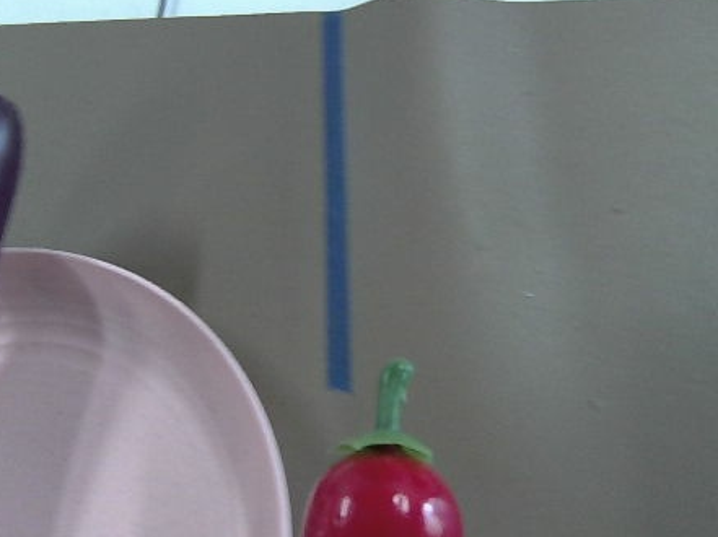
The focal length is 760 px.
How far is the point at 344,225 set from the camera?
0.331 metres

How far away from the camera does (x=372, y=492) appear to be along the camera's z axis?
11.3 cm

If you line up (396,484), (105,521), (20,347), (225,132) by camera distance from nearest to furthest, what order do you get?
(396,484), (105,521), (20,347), (225,132)

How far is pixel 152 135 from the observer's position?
35.4 cm

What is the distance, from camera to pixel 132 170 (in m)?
0.347

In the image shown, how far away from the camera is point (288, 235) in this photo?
1.082ft

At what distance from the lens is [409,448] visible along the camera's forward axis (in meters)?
0.124

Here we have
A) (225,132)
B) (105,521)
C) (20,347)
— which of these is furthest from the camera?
(225,132)

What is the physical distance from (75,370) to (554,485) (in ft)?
0.630

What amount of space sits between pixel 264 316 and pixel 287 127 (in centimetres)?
9.4

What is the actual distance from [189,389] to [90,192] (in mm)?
112

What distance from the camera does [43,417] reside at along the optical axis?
0.966 ft

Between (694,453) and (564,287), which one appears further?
(564,287)

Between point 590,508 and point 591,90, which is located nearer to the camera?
point 590,508

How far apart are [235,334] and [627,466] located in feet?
0.527

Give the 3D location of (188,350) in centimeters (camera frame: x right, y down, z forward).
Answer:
(-6.7, 3.2, 29.2)

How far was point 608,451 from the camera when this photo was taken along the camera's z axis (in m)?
0.287

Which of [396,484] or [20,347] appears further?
[20,347]

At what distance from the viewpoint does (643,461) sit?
0.285 metres

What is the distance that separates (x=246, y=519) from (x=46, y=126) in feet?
0.698

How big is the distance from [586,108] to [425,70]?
2.98 inches

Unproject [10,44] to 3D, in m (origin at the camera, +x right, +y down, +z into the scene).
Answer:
(-0.177, -0.114, 0.381)

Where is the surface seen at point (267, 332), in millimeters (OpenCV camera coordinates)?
(-38, 27, 312)
